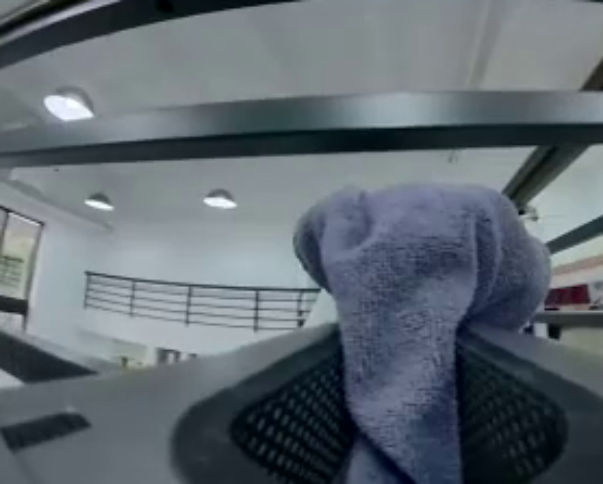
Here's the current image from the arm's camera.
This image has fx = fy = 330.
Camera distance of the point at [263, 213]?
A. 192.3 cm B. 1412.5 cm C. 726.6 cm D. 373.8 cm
C. 726.6 cm

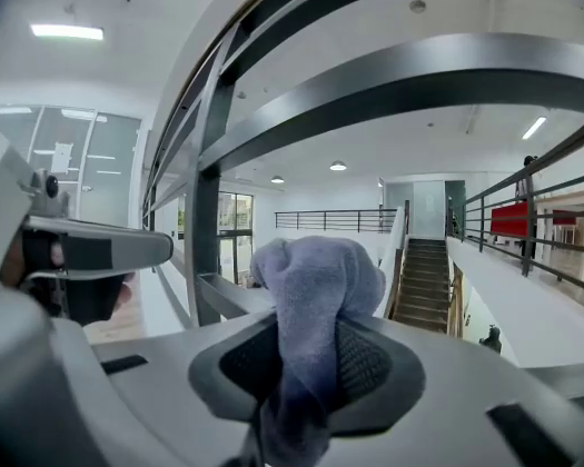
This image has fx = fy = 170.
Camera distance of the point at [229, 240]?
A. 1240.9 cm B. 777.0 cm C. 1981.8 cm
B. 777.0 cm

